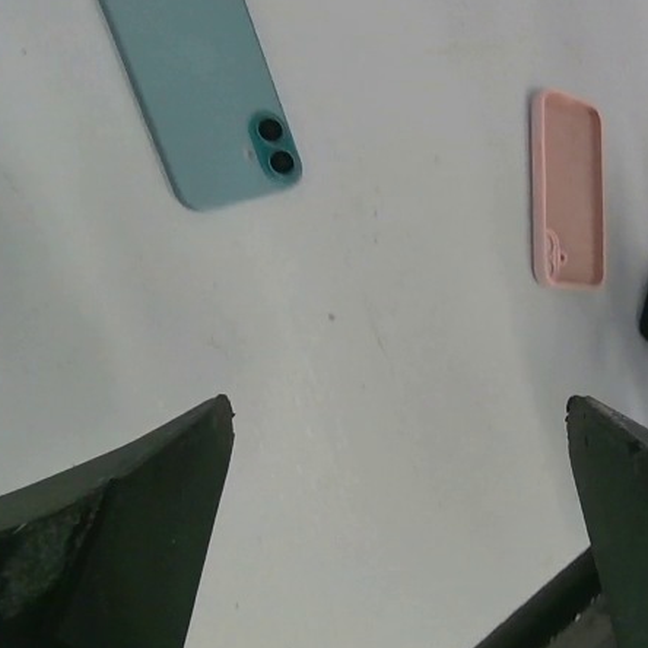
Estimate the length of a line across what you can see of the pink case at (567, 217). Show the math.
Real size ≈ 15.0 cm
Opposite edges: (566, 95), (569, 284)
Size in pixels = √((569 - 566)² + (284 - 95)²) = 189 px
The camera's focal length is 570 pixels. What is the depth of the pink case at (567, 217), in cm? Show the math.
Distance from the camera = focal length · real size / size in pixels = 570 · 15.0 / 189 = 45.2 cm
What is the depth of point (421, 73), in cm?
37.2
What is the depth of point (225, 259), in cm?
29.5
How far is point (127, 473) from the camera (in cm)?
9.5
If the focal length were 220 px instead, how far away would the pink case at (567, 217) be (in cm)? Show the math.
Distance from the camera = focal length · real size / size in pixels = 220 · 15.0 / 189 = 17.5 cm
